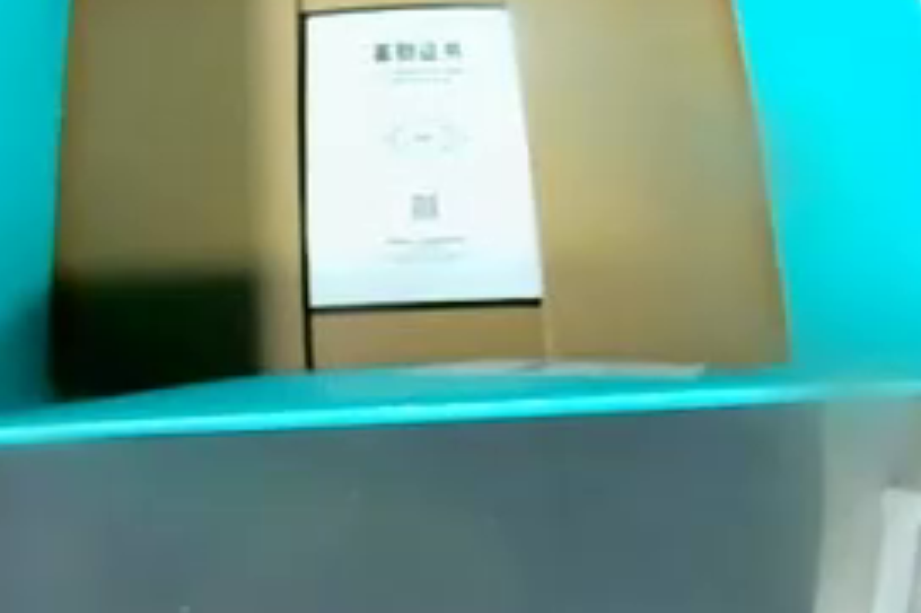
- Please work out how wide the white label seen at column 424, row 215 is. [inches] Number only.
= 4.4
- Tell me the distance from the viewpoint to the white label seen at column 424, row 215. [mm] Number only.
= 347
